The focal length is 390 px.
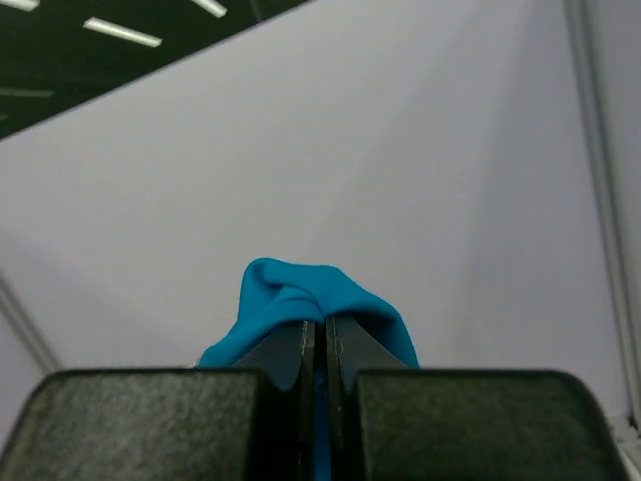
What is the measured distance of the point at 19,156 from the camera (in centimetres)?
73.9

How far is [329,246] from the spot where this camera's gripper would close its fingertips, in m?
0.598

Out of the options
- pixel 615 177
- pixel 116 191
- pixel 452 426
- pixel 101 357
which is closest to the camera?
pixel 452 426

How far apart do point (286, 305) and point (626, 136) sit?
0.679 meters

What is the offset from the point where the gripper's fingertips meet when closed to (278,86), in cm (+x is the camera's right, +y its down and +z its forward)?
(-7.4, -28.3, 50.3)

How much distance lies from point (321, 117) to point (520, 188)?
0.366 metres

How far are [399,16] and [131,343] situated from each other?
32.99 inches

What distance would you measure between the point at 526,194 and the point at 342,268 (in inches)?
13.93

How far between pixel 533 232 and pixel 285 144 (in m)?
0.469

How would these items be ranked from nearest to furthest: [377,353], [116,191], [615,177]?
1. [377,353]
2. [615,177]
3. [116,191]

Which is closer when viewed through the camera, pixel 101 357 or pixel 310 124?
pixel 310 124

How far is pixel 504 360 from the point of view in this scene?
80.0cm

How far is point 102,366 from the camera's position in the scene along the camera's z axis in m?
0.906

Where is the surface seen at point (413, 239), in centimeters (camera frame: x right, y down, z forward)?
(16.4, -0.9, 72.7)

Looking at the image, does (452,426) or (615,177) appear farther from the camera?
(615,177)

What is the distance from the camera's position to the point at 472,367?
814 mm

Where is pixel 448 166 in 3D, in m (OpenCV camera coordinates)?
(0.213, -0.134, 0.675)

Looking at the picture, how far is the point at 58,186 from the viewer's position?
755mm

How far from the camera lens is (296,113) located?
2.183 feet

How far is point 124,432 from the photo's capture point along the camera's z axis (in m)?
0.031

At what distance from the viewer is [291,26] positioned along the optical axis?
0.618 m

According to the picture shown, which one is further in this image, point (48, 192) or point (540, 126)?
point (48, 192)

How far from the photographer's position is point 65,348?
2.941 ft

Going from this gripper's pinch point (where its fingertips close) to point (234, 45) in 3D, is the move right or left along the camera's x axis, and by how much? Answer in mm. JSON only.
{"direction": "left", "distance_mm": 145}

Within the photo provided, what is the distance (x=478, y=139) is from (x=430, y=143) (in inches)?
3.12

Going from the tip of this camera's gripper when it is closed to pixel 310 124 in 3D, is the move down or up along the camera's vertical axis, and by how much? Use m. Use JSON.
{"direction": "up", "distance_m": 0.225}

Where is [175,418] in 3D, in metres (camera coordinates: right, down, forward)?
(-0.012, 0.014, 0.032)
